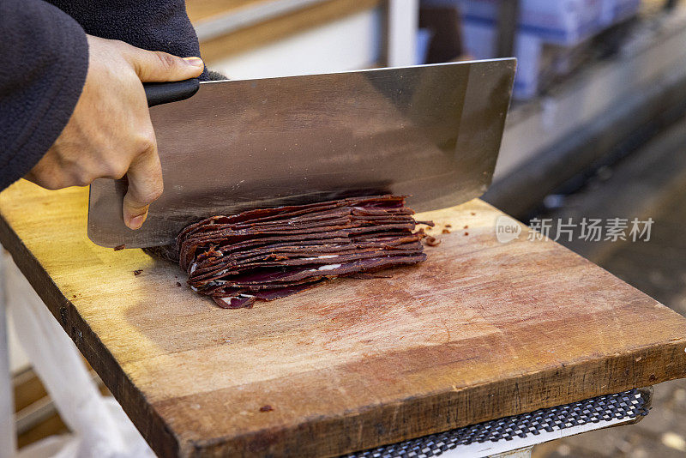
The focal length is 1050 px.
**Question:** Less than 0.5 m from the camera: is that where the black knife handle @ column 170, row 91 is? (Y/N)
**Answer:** N

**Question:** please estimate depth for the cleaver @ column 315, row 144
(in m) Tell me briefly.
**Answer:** 0.743 m.

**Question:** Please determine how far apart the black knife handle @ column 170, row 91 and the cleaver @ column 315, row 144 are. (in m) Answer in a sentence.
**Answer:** They're about 0.121 m apart.

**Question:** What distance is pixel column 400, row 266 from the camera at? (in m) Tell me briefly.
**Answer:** Close to 0.763 m.

